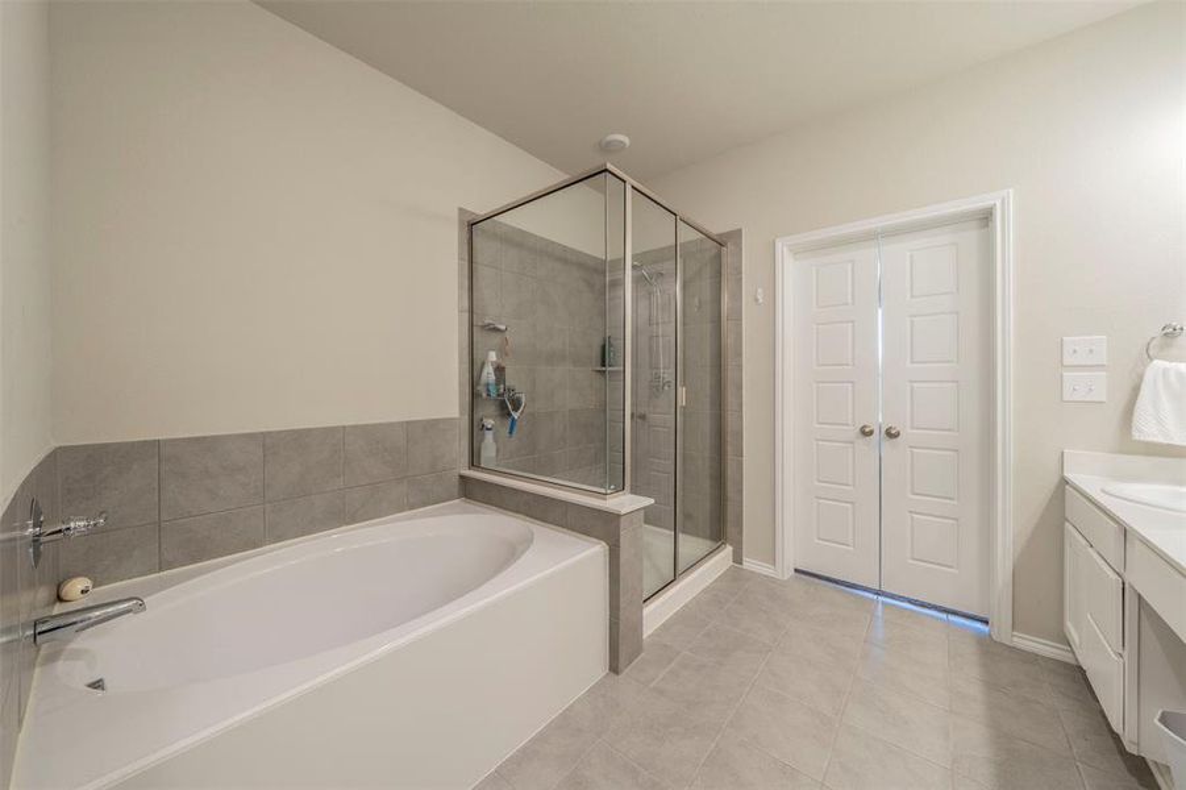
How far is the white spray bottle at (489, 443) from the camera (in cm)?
233.0
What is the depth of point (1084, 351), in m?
1.687
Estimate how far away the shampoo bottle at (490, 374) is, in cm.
235.7
